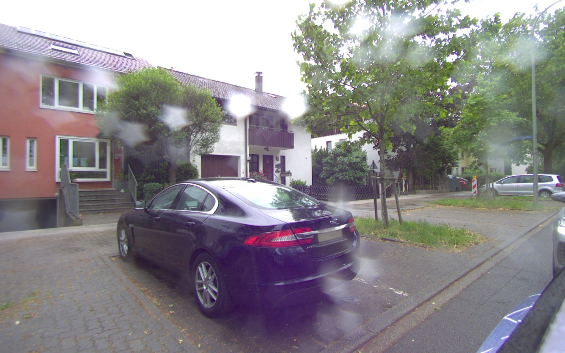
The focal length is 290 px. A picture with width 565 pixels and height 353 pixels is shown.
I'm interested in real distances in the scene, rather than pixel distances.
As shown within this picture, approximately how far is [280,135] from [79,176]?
36.8 ft

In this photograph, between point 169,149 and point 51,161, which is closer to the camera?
point 169,149

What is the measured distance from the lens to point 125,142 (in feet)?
34.6

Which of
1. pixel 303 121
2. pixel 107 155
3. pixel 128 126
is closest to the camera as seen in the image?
pixel 303 121

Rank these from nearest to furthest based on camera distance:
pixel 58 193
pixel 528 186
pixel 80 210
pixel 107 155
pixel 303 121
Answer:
pixel 303 121 → pixel 80 210 → pixel 58 193 → pixel 107 155 → pixel 528 186

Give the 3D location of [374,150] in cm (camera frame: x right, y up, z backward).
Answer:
(971, 221, -2966)

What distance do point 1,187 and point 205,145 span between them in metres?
8.66

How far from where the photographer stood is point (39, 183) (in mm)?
13124

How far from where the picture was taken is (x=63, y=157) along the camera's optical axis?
13668 millimetres

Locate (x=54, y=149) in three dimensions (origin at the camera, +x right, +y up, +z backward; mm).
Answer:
(-10340, 1037, -13493)

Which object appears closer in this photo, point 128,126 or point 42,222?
point 128,126

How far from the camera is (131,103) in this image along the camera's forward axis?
33.7ft

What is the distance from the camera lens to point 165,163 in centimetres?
1357

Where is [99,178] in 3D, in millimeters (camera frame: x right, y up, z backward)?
(-8880, -235, -14509)

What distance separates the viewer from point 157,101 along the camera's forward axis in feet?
34.6

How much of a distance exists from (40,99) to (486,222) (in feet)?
60.5

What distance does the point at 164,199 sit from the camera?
177 inches

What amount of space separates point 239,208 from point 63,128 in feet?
44.2

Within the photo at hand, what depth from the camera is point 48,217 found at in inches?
534

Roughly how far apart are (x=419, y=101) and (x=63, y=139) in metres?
15.3

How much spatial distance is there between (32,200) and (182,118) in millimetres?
8292

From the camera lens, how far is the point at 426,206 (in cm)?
1437

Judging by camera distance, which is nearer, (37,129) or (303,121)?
(303,121)
